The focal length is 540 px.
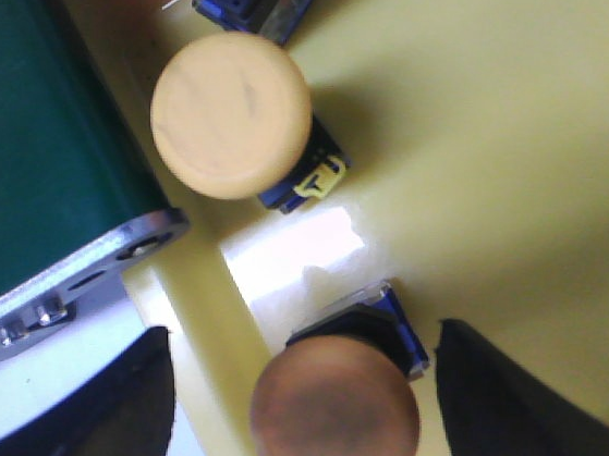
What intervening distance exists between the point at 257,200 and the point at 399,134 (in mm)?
57

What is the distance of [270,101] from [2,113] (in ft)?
0.25

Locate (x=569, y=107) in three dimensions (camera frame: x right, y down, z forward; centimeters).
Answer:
(8.8, -4.0, 18.0)

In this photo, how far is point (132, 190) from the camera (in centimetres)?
13.9

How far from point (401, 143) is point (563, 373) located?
3.71 inches

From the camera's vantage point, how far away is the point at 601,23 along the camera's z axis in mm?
178

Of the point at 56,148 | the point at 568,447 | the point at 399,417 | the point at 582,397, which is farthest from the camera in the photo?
the point at 582,397

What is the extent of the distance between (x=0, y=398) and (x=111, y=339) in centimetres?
5.5

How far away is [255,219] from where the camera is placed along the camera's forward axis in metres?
0.20

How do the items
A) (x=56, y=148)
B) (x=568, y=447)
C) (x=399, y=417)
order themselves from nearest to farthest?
(x=568, y=447) < (x=399, y=417) < (x=56, y=148)

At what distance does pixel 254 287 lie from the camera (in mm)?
200

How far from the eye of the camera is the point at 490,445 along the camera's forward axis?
89 mm

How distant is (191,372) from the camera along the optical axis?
0.571 feet

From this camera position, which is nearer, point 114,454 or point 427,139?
point 114,454

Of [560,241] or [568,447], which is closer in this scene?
[568,447]

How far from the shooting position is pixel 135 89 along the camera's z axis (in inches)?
8.07

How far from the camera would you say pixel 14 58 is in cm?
14.3

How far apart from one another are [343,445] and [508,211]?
0.364 feet

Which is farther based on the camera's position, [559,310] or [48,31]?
[559,310]

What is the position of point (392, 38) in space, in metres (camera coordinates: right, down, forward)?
(0.031, -0.067, 0.190)

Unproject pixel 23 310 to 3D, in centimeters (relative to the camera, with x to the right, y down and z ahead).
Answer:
(-7.6, 2.2, 14.7)

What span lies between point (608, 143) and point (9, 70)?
0.598 feet

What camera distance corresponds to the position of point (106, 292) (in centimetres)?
21.2
